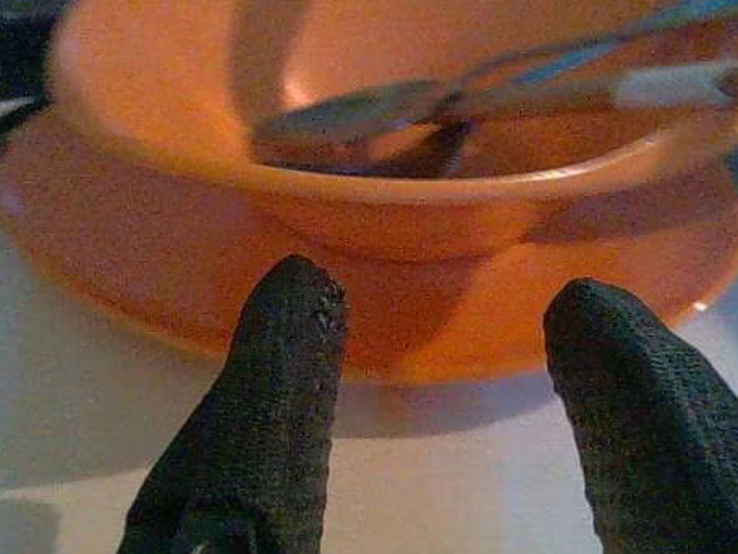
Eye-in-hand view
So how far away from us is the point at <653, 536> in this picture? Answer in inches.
2.7
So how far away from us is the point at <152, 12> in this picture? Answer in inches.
7.6
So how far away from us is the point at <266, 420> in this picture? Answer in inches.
2.7
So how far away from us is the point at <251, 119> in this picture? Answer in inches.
8.3
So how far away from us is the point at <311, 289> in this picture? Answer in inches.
3.7
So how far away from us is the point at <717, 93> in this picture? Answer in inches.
4.6
